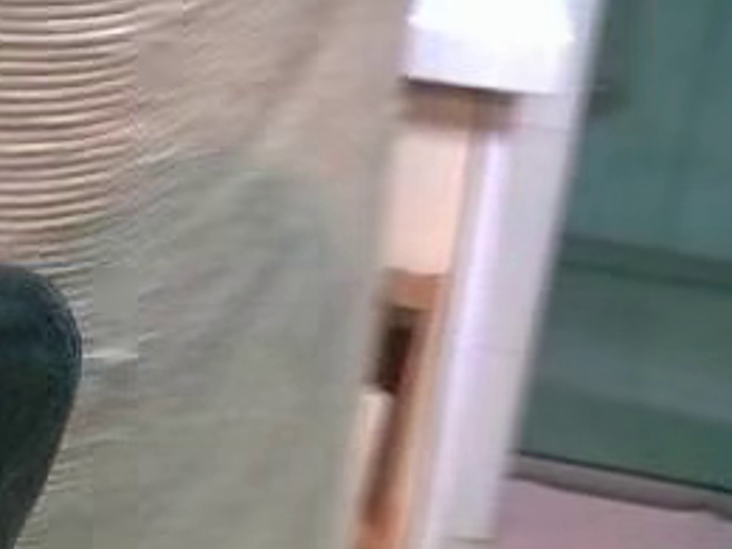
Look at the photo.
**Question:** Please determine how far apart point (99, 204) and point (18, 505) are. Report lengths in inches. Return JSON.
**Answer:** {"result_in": 1.8}

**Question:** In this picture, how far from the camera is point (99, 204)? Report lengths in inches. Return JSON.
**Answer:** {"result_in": 5.1}

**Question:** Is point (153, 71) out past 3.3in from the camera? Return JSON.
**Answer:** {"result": true}

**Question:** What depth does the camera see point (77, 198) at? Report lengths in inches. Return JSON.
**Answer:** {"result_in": 5.0}

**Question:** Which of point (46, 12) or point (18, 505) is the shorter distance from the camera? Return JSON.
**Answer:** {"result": "point (18, 505)"}

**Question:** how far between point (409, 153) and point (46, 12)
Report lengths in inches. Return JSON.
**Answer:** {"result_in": 22.8}

